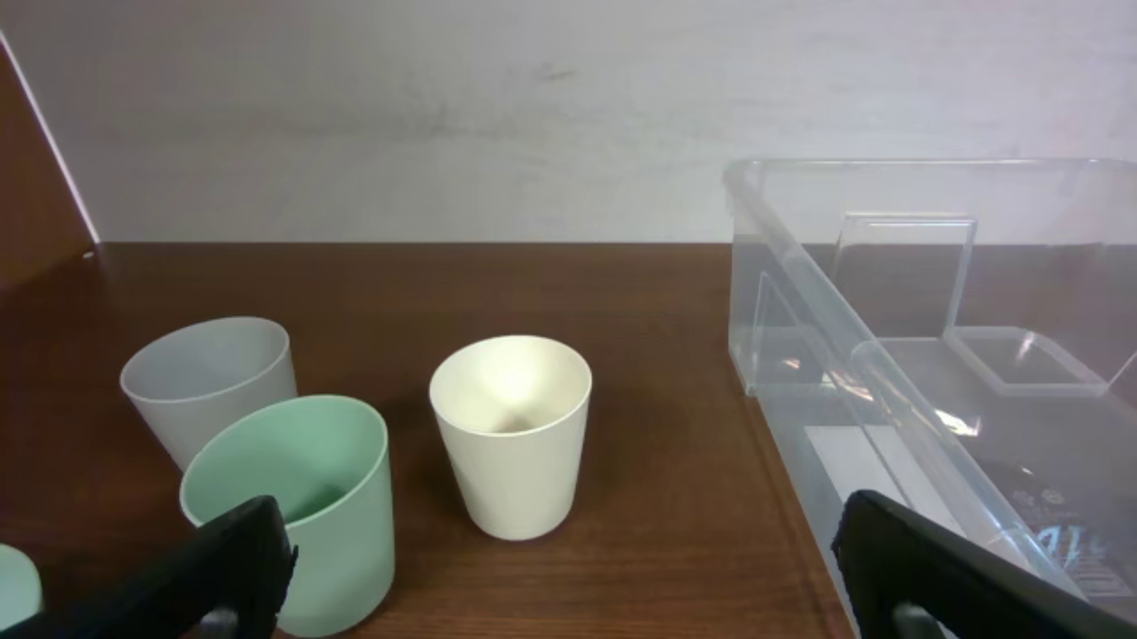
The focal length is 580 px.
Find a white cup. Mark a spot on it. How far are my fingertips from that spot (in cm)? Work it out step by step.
Where the fingertips would meet: at (563, 525), depth ≈ 9.5 cm
White cup: at (510, 384), depth ≈ 31.5 cm
Ahead = object depth - fingertip depth = 31.5 - 9.5 = 22.0 cm
Right of the fingertips ≈ -3.1 cm
Down from the fingertips ≈ 0.1 cm
Distance = √(ahead² + right² + down²) = √(22.0² + (-3.1)² + 0.1²) = 22.2 cm
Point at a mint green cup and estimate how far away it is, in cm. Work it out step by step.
Location: (302, 453)
Edge pixels: (243, 419), (388, 590)
Apparent size = √((388 - 243)² + (590 - 419)²) = 224 px
Real size ≈ 10.0 cm
Distance = focal length × real size / apparent size = 580 × 10.0 / 224 = 25.9 cm
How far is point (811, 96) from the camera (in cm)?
55.1
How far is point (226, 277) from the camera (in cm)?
57.3
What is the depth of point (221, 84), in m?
0.56
